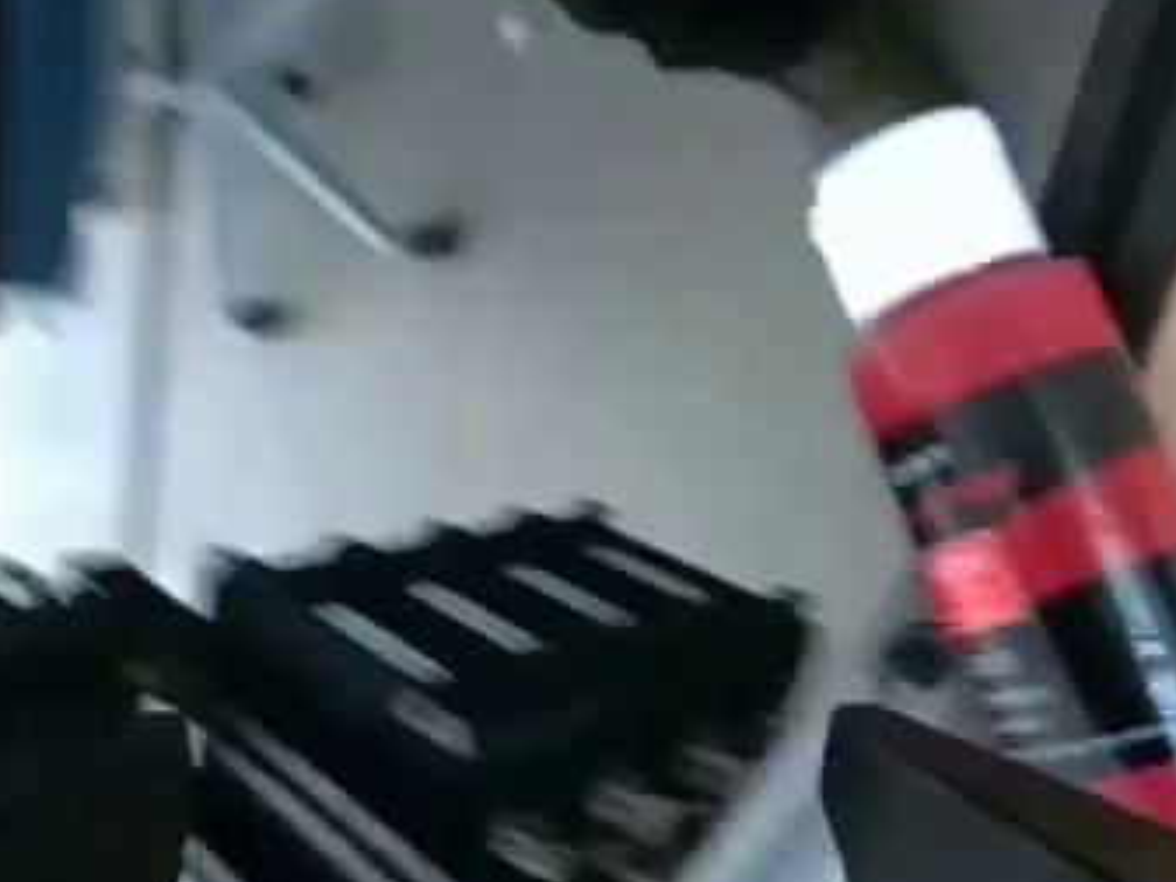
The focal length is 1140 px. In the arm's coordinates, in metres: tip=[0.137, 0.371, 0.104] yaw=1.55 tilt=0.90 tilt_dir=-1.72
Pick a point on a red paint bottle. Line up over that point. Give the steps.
Red paint bottle: at (1051, 481)
Where the gripper would land: (943, 622)
Error right in the picture ≈ 0.010 m
Error up in the picture ≈ 0.020 m
Picture right, in the arm's axes = (cos(yaw), sin(yaw)) = (cos(1.55), sin(1.55)) = (0.021, 1.000)
Picture up, in the arm's axes = (-sin(yaw), cos(yaw)) = (-1.000, 0.021)
Move = error right * picture right + error up * picture up = 0.010 * (0.021, 1.000) + 0.020 * (-1.000, 0.021) = (-0.020, 0.010) m
New position = tip + move = (0.137, 0.371) + (-0.020, 0.010) = (0.117, 0.381) m
Distance to move = sqrt((-0.020)^2 + 0.010^2) = 0.022 m
Lined up before moving (within 0.02 m)? 0.022 >= 0.02, so no
